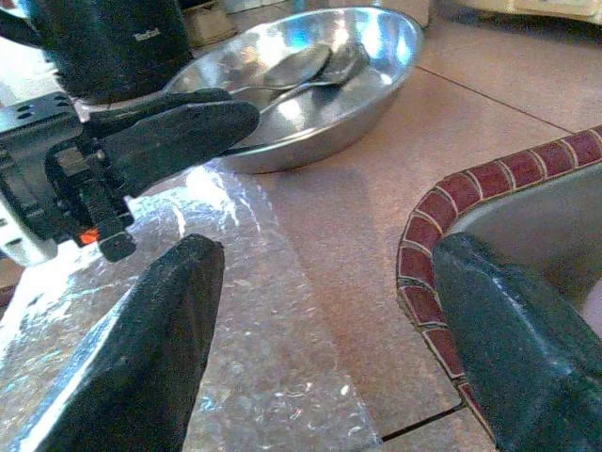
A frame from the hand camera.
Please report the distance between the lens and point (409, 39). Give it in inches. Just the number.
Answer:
9.2
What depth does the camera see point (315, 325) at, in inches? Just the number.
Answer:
5.3
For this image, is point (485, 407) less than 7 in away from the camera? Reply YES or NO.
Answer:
YES
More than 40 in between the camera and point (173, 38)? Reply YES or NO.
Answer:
NO
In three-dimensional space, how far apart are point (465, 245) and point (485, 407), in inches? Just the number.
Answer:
1.4
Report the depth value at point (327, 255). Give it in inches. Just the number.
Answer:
6.3
